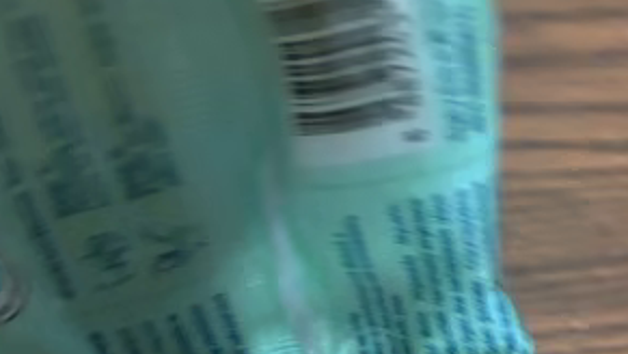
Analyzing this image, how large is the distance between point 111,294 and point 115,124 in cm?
2.4

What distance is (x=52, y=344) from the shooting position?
9.9 centimetres

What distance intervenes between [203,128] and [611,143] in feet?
0.209

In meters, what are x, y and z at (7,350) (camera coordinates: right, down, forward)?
(-0.044, 0.025, 0.100)

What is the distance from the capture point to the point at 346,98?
9.3 centimetres

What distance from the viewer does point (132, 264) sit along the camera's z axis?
9.6 cm

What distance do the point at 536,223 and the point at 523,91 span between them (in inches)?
0.89

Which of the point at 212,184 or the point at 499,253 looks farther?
the point at 499,253

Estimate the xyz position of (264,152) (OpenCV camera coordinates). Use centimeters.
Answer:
(-0.7, -0.3, 9.4)

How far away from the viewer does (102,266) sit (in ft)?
0.314

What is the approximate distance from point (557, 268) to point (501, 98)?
1.30 inches

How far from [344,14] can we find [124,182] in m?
0.036

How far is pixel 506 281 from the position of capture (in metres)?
0.117

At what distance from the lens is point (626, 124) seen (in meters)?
0.109

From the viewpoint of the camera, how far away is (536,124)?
107 millimetres

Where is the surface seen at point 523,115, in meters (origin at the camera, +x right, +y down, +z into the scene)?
(0.032, -0.009, 0.106)

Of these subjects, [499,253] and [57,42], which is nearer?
[57,42]

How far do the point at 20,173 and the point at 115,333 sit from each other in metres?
0.026

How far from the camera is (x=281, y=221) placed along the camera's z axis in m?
0.097

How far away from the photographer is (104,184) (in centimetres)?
9.3
